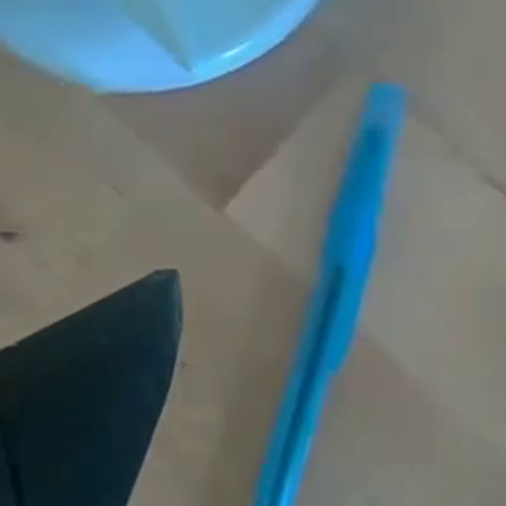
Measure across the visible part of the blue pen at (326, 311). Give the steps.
Physical size ≈ 1.2 cm
Edge pixels: (309, 307), (358, 320)
Apparent size = √((358 - 309)² + (320 - 307)²) = 51 px
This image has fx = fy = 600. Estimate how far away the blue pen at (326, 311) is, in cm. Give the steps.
Distance = focal length × physical size / apparent size = 600 × 1.2 / 51 = 14.1 cm
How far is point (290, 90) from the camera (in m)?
0.144
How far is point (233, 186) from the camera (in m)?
0.143
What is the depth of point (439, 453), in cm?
13.6
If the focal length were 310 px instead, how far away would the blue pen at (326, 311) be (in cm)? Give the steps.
Distance = focal length × physical size / apparent size = 310 × 1.2 / 51 = 7.3 cm
